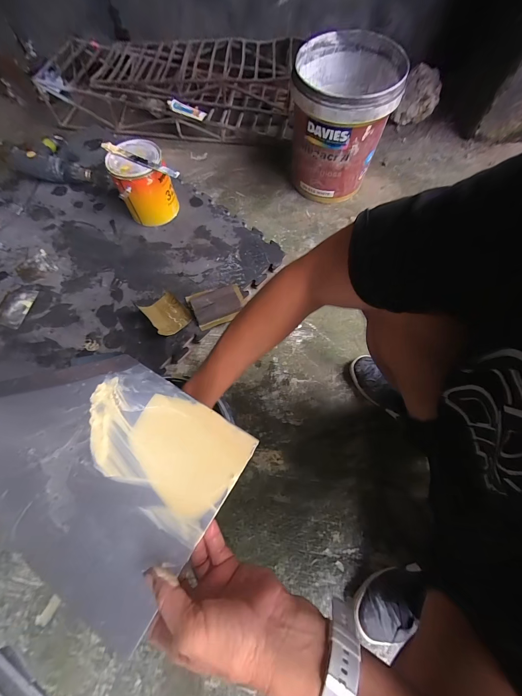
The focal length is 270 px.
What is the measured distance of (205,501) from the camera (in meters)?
0.278

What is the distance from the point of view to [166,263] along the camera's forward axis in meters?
0.825

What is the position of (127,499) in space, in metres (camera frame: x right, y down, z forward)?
(-0.139, 0.157, 0.281)

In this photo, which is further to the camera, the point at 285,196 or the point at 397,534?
the point at 285,196

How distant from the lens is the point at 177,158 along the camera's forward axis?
3.457 feet

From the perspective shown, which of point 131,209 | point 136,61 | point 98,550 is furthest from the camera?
point 136,61

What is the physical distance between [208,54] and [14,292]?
1.259 m

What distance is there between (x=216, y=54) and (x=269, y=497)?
5.525 feet

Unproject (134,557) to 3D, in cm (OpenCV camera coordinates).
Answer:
(-12.3, 20.3, 26.3)

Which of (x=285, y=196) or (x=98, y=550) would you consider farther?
(x=285, y=196)

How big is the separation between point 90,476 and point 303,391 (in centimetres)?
50.8

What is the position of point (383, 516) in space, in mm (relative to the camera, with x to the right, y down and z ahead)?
(273, 378, 606)

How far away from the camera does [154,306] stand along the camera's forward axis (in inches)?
29.04

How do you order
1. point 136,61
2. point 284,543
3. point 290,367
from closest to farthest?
point 284,543, point 290,367, point 136,61

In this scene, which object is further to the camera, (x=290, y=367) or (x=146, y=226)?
(x=146, y=226)

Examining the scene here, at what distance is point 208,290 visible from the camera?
2.575ft

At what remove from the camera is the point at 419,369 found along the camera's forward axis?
0.367 meters

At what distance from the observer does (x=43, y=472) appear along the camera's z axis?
29.5 cm

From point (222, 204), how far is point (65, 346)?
65.5 centimetres

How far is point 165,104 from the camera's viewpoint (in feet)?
3.417

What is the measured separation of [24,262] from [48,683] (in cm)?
100.4

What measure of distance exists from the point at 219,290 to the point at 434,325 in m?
0.556

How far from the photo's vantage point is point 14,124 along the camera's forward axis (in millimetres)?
1166
